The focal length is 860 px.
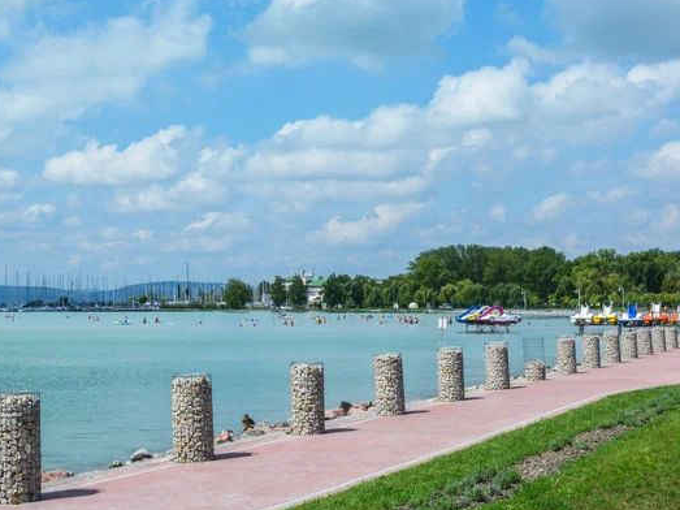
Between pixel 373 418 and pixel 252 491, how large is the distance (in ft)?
25.5

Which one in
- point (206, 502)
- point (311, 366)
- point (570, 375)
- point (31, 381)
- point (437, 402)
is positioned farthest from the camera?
point (31, 381)

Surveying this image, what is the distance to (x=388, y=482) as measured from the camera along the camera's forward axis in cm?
1102

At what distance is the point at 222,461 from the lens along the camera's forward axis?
14.0 m

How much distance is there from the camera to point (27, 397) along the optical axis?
1171 cm

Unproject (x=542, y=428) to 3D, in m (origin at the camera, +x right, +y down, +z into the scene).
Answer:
(3.43, 2.94, 14.66)

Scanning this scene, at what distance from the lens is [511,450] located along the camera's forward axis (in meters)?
12.6

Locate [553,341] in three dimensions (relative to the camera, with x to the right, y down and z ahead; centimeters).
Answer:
(1824, 740, 7407)

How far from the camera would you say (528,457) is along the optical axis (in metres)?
12.0

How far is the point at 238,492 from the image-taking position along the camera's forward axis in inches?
453

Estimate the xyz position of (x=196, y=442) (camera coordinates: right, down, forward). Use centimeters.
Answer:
(-231, 303, 1390)

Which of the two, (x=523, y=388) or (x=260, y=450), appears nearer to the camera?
(x=260, y=450)

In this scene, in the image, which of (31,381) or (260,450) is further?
(31,381)

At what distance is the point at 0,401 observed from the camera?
453 inches

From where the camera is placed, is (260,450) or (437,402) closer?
(260,450)

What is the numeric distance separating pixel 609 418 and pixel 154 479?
7779mm

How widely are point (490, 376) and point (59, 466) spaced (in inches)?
464

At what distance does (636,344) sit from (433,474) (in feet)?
91.3

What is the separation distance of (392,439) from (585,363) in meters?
18.0

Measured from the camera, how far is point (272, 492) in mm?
11410

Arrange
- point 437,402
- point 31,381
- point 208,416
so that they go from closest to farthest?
1. point 208,416
2. point 437,402
3. point 31,381

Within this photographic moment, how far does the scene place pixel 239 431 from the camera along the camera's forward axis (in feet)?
79.4

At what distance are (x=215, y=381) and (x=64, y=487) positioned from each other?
2771 cm
